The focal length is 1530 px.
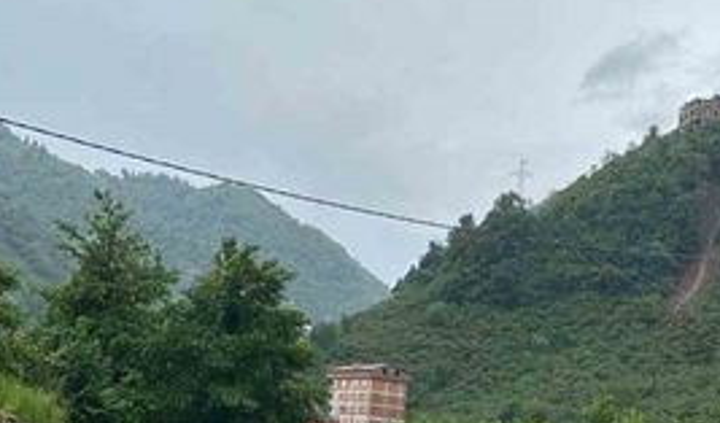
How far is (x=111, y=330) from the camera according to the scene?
3551cm

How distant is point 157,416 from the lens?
35323 mm

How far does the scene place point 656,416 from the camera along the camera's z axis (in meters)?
76.8

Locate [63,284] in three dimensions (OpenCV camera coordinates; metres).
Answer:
(-7.15, 1.76, 36.67)

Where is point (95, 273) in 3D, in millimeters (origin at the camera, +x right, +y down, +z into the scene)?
(-6273, 1473, 36152)

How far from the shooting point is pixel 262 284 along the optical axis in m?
36.2

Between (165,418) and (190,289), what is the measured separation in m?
3.07

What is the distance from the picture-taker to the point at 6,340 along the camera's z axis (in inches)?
1247

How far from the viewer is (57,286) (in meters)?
36.6

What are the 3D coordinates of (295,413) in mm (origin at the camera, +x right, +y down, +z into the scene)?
(-1543, 4810, 36328)

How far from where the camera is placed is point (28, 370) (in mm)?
31915

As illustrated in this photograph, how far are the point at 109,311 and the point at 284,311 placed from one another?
414 cm

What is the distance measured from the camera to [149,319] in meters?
35.9

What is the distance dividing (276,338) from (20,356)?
6.64 meters

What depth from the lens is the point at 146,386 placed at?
35143 mm

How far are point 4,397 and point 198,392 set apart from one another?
42.8 feet
